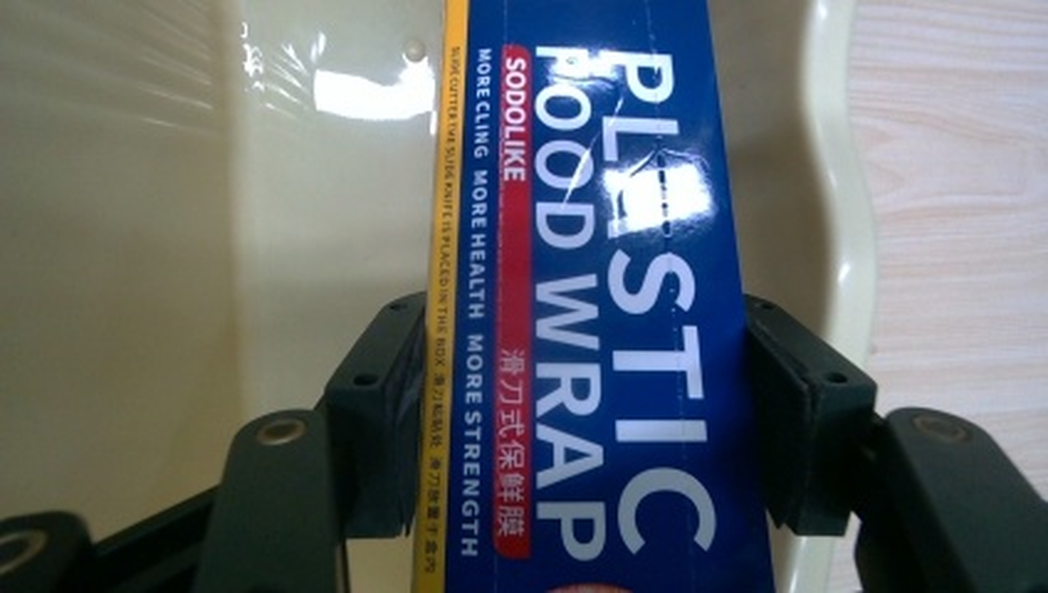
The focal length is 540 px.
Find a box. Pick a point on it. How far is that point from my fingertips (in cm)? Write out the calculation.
Where the fingertips would meet: pixel (570, 332), depth ≈ 11.4 cm
Box: pixel (591, 487), depth ≈ 8.0 cm
Ahead = object depth − fingertip depth = 8.0 − 11.4 = -3.4 cm
Right of the fingertips ≈ 0.1 cm
Down from the fingertips ≈ 2.1 cm
Straight-line distance = √(ahead² + right² + down²) = √((-3.4)² + 0.1² + 2.1²) = 4.0 cm
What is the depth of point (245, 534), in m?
0.050
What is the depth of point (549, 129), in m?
0.093
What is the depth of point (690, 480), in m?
0.082
